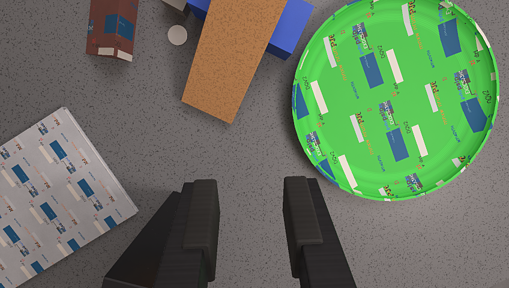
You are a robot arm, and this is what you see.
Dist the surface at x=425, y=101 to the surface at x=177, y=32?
29.4 centimeters
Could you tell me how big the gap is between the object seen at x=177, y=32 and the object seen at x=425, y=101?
12.7 centimeters
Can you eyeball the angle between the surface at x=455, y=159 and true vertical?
62 deg
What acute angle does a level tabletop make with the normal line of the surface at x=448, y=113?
90 deg
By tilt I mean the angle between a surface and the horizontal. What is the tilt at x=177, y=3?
1 deg
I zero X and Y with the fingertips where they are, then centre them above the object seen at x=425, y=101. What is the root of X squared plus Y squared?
16.9 centimeters
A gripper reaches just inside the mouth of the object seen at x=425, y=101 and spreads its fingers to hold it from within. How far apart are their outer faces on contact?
22.6 centimeters
